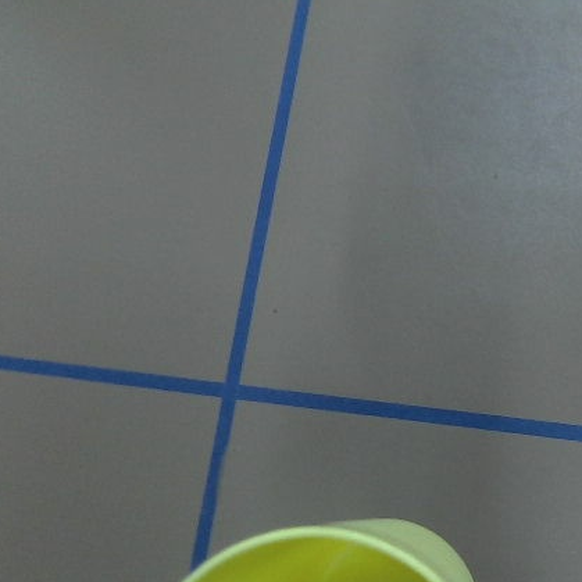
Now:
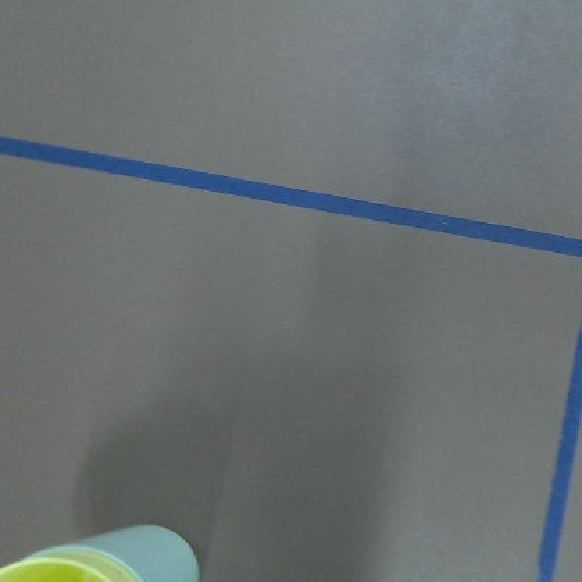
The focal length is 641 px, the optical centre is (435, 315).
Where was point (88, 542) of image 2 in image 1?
out of view
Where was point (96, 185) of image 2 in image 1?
[392, 432]
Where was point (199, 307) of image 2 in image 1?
[493, 541]
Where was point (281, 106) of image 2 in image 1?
[549, 348]
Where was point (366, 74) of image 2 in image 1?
out of view
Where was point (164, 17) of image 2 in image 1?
[437, 275]
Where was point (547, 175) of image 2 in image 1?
out of view
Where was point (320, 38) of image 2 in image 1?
[577, 282]
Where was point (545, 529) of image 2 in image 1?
out of view
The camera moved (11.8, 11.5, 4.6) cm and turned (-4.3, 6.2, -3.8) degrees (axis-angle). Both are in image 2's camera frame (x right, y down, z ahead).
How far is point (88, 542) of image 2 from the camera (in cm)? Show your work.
Match in image 1: out of view, so can't triangulate
Depth by eye ≈ 29.1 cm
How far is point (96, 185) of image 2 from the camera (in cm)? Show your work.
Match in image 1: (392, 432)
Lens distortion: small
Corrected for the turn = (392, 432) rotated by (4.3, -6.2, 3.8) degrees = (316, 379)
Shift in x = 316 - 96 = 220 px
Pixels from centre = 316 - 435 = -119 px
Depth = (focal length × move right - pixels from centre × move ahead) / shift = (641 × 11.8 - (-119) × 4.6) / 220 = (7563.8 - (-547.4)) / 220 = 8111.2 / 220 = 36.9 cm
